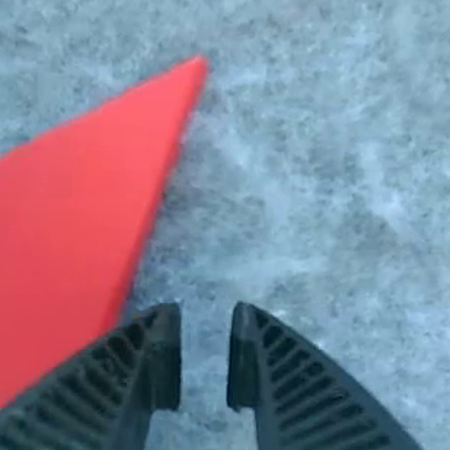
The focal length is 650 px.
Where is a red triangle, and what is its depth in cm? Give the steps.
Location: (35, 235)
Edges: (45, 133), (127, 292)
Span in the image = sqrt((127 - 45)**2 + (292 - 133)**2) = 179 px
True span ~ 3.8 cm
Distance = focal length * true span / span in the image = 650 * 3.8 / 179 = 13.8 cm
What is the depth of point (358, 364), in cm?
13.4
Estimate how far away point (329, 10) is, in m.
0.15
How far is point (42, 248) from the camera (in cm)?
13.5
